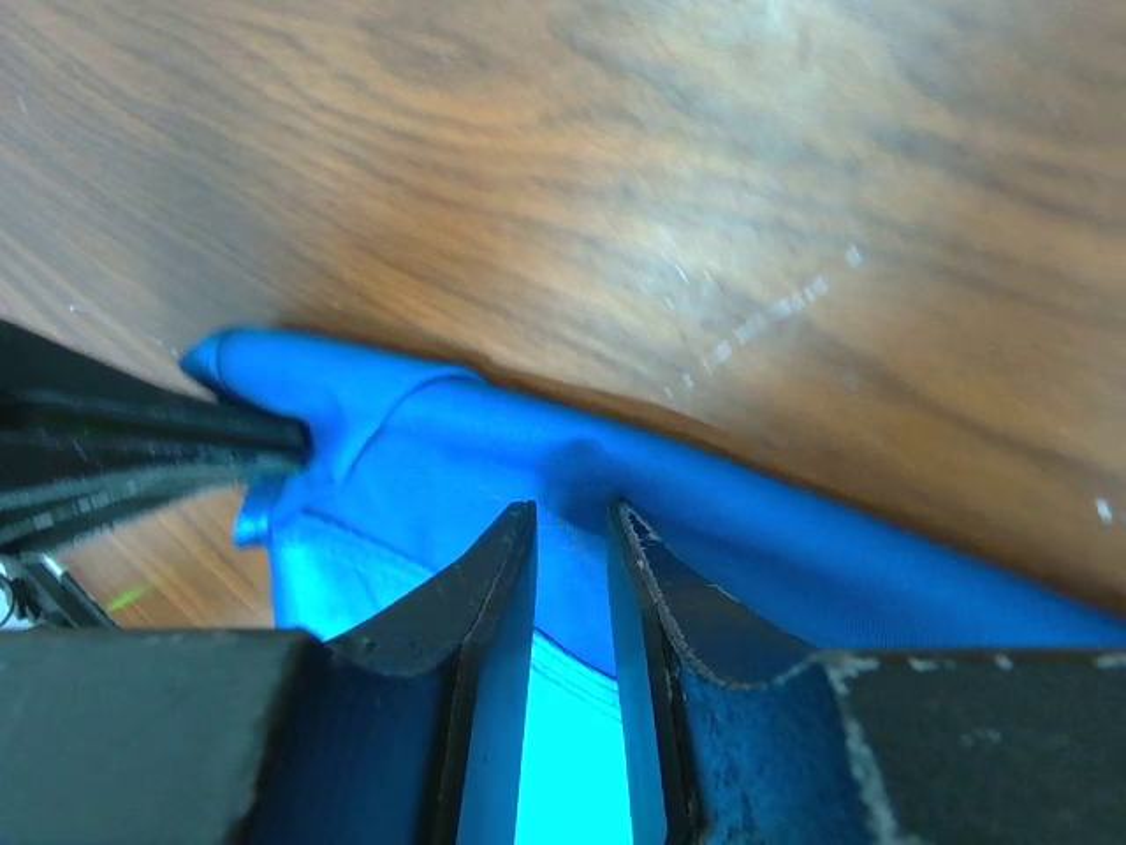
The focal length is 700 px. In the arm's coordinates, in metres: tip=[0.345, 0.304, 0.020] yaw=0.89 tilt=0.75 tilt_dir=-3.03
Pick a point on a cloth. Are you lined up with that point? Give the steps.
Cloth: pixel (424, 448)
Spot straight below the gripper: (585, 506)
Offset right in the image: about -0.049 m
Offset up in the image: about 0.003 m
Image right, in the arm's axes = (cos(yaw), sin(yaw)) = (cos(0.89), sin(0.89)) = (0.629, 0.777)
Image up, in the arm's axes = (-sin(yaw), cos(yaw)) = (-0.777, 0.629)
Move = offset right * image right + offset up * image up = -0.049 * (0.629, 0.777) + 0.003 * (-0.777, 0.629) = (-0.033, -0.036) m
New position = tip + move = (0.345, 0.304) + (-0.033, -0.036) = (0.312, 0.268) m
Length of the move = sqrt((-0.033)^2 + (-0.036)^2) = 0.049 m
Lined up (within 0.02 m)? 0.049 >= 0.02, so no
